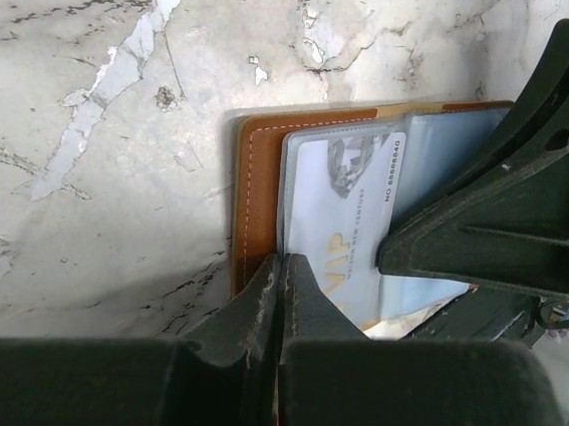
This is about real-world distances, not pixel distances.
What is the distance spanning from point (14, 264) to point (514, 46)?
236 mm

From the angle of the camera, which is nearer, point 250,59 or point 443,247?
point 250,59

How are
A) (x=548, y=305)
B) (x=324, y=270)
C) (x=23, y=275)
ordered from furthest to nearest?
(x=548, y=305) > (x=324, y=270) > (x=23, y=275)

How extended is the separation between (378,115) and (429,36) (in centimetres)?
4.4

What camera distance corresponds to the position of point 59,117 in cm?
10.0

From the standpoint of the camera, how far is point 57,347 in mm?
34

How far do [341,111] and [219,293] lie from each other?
74 millimetres

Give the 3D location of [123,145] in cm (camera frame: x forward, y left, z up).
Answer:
(11.1, 4.0, 1.7)

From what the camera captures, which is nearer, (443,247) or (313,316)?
(313,316)

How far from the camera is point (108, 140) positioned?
4.27 inches

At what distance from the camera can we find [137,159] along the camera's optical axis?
114 millimetres

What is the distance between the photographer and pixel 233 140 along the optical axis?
0.428 ft

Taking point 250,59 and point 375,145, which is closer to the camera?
point 250,59

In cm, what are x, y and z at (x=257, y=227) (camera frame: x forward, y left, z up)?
(14.0, 0.8, -0.4)

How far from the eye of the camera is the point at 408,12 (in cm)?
16.1

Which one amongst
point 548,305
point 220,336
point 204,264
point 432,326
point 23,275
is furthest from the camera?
point 548,305

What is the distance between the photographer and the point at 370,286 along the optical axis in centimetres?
18.4

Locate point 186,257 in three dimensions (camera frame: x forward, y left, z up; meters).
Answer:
(0.133, 0.029, -0.013)

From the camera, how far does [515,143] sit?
0.543 ft

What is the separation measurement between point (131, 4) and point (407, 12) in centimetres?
10.4

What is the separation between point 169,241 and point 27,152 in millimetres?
43

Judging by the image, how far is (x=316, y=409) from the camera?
3.1cm

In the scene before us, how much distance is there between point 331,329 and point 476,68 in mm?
171
